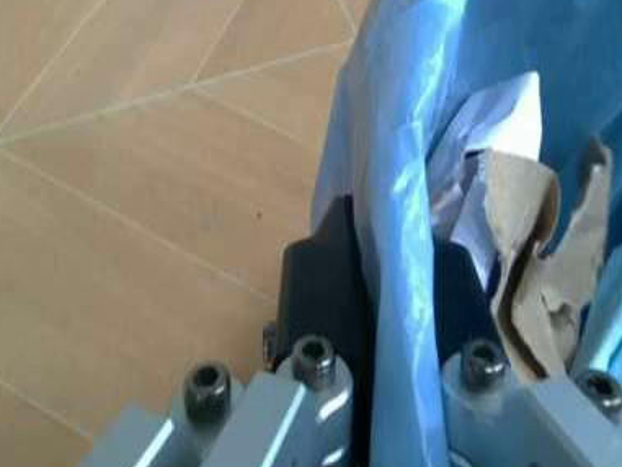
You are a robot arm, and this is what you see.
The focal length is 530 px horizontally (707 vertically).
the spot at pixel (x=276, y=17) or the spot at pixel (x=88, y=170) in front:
spot at pixel (x=88, y=170)
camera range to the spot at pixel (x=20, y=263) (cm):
47
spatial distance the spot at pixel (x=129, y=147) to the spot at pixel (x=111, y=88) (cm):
7
